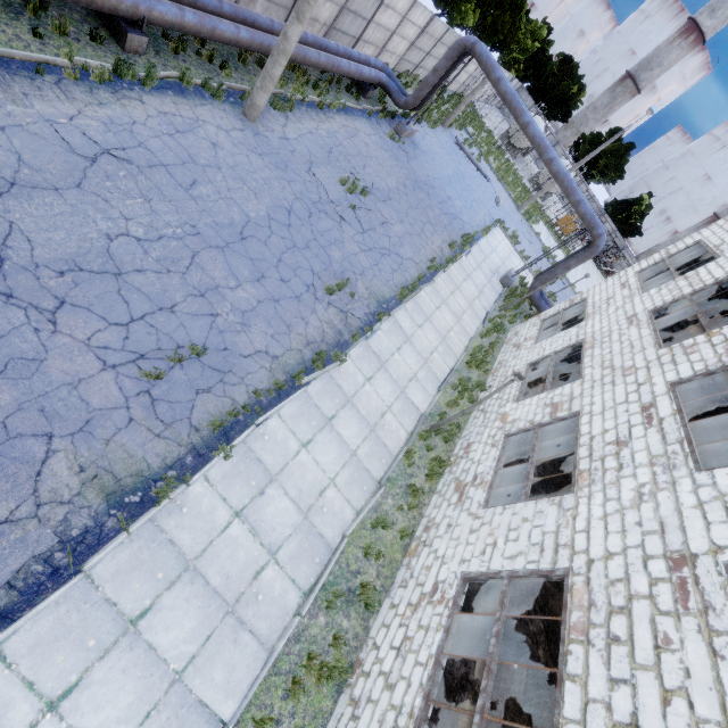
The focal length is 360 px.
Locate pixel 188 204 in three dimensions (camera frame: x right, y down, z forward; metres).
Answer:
(-4.25, -3.87, 8.80)

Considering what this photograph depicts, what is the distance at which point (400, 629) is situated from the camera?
6.85 meters

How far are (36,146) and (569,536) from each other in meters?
12.2

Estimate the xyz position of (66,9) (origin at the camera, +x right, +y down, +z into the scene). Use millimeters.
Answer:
(-7233, -8616, 8852)

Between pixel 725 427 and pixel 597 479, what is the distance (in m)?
15.1

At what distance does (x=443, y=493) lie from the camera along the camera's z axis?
9922 millimetres

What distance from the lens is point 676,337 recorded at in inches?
616

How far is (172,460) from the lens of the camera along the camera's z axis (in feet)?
20.6

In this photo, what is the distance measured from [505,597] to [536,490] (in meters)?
8.08

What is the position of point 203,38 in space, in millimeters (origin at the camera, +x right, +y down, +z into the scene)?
(-4698, -9513, 10625)

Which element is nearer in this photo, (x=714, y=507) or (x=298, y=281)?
(x=714, y=507)

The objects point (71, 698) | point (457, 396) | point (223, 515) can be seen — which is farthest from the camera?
point (457, 396)

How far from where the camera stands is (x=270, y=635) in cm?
615

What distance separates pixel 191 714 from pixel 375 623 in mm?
3520

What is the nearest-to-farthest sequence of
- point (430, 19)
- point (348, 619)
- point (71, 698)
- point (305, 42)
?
point (71, 698) < point (348, 619) < point (305, 42) < point (430, 19)

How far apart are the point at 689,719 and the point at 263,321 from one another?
892 centimetres

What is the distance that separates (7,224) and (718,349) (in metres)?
13.8

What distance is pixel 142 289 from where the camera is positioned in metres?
7.20

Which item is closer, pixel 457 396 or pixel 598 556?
pixel 598 556

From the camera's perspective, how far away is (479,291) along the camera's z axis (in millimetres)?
18547

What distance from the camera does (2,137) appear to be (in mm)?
6676

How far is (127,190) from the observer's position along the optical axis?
25.9 feet

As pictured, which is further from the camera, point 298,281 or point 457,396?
point 457,396
